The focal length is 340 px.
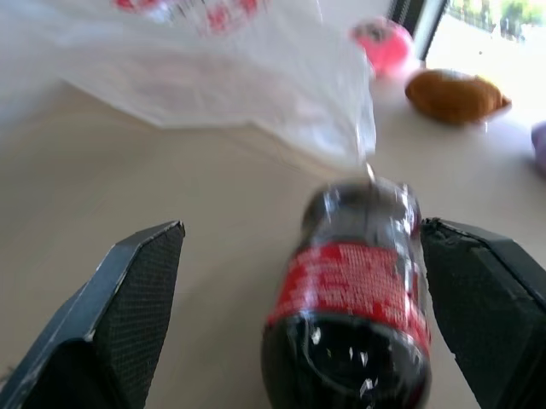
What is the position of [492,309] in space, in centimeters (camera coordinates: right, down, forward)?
(4.5, 2.1, 6.6)

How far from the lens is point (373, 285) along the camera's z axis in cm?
10.3

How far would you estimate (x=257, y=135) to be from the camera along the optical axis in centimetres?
29.6

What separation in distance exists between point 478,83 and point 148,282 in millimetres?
407

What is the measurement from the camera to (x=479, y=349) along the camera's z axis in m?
0.070

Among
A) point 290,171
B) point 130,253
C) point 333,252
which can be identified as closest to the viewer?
point 130,253

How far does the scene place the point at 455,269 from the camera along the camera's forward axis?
0.080 meters

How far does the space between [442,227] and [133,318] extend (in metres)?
0.080

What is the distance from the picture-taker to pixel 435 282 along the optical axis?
0.296 feet

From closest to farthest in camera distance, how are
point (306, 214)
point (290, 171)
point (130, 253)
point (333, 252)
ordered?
point (130, 253), point (333, 252), point (306, 214), point (290, 171)

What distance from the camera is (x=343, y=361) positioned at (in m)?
0.087

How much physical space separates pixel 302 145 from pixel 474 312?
22.0 cm

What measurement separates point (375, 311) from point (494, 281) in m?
0.035

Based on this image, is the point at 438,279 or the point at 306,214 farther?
the point at 306,214

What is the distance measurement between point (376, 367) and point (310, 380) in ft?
0.059

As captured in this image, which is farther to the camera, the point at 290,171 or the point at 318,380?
the point at 290,171

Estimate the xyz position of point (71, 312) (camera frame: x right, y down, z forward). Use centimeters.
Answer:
(-3.5, 1.9, 5.9)

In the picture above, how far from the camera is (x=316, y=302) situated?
0.329 ft

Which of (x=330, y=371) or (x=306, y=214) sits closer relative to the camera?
(x=330, y=371)

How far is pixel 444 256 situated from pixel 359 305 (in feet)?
0.087

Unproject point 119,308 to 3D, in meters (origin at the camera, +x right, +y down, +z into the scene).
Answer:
(-0.028, 0.020, 0.063)

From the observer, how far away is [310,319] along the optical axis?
9.5cm

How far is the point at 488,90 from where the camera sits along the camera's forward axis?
1.180 ft
